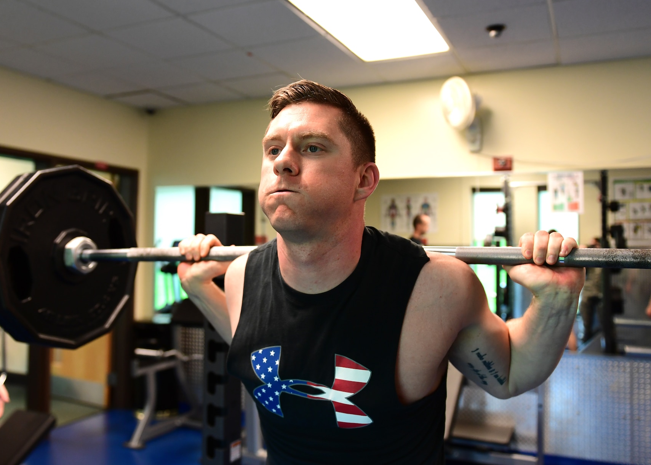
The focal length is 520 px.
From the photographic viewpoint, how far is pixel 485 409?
139 inches

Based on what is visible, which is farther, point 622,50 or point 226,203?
point 226,203

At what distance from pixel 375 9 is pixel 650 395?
2750 mm

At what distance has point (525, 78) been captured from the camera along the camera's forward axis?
137 inches

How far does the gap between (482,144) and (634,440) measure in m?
2.11

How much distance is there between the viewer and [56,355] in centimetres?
493

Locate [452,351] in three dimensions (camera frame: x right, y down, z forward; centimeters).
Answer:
(27, 25, 107)

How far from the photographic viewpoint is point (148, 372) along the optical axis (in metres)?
3.91

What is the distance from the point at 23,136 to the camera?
3.81 meters

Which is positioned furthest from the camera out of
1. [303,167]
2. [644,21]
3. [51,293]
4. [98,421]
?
[98,421]

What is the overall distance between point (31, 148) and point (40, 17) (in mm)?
1284

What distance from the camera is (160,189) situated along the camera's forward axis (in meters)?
4.80

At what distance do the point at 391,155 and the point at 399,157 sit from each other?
2.9 inches

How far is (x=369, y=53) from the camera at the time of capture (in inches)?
129

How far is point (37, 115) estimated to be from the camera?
12.8 feet

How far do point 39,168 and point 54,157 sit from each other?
0.81 feet

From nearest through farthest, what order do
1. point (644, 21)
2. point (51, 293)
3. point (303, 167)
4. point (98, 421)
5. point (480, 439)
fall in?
point (303, 167)
point (51, 293)
point (644, 21)
point (480, 439)
point (98, 421)

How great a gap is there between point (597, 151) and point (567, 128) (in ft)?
0.79

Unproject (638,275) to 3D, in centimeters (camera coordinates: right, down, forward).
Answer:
(218, 30, 352)

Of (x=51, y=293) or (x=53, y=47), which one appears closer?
(x=51, y=293)

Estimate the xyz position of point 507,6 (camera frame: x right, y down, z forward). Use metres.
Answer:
(0.92, -1.13, 2.57)

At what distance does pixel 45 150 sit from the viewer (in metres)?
3.97

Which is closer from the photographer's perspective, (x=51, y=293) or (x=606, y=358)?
(x=51, y=293)
